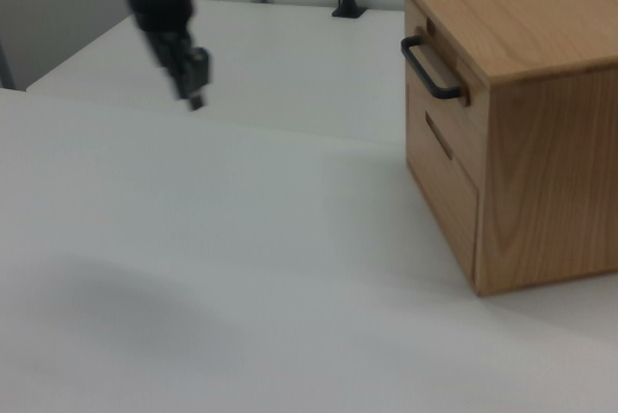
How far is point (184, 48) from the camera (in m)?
0.845
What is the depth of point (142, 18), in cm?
82.4
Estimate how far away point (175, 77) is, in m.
0.929
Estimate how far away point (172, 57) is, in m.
0.867
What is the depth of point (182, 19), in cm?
83.1
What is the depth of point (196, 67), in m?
0.841
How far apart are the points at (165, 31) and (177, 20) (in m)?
0.018
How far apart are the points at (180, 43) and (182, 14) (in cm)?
3.3
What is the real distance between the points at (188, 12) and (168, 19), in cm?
2.8
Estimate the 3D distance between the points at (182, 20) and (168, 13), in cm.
2.1
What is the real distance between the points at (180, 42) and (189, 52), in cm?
1.7
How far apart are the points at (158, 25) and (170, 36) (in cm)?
2.5
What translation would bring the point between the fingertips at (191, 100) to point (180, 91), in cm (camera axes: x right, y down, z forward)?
-1.6, -1.2, 0.0
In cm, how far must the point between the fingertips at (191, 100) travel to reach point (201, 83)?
6.7
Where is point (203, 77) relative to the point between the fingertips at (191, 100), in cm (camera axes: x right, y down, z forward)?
1.9, -2.2, -6.2
